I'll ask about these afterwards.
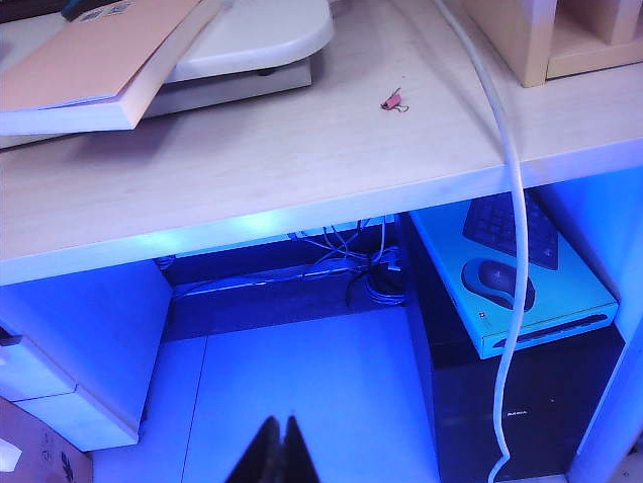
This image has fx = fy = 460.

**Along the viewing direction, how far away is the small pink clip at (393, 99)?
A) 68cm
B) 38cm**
B)

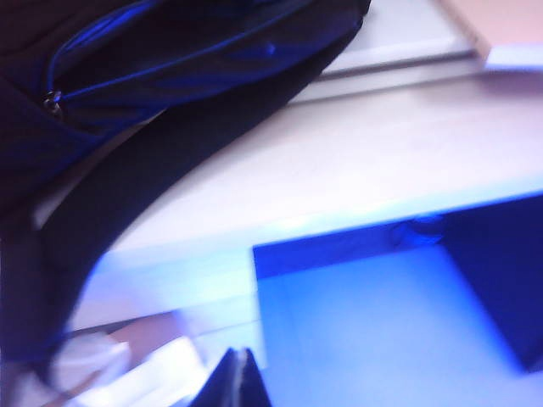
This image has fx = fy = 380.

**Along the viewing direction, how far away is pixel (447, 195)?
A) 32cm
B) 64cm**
A)

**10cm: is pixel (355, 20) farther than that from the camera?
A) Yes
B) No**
A)

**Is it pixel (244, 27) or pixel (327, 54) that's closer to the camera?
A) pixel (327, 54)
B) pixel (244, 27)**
B)

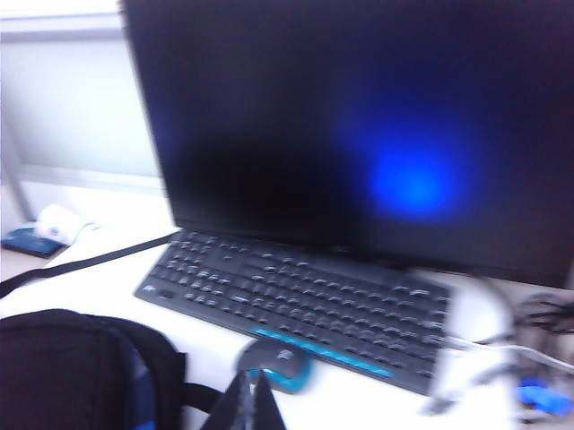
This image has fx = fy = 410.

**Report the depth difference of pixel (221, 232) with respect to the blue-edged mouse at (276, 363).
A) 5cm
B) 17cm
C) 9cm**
B)

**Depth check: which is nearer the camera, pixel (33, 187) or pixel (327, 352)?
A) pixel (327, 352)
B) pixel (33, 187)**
A)

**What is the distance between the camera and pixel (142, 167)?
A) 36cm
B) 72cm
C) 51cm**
B)

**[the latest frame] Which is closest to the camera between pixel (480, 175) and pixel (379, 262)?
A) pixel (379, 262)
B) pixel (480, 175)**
B)

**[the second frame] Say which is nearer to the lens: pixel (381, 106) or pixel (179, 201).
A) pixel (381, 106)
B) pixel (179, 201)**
B)

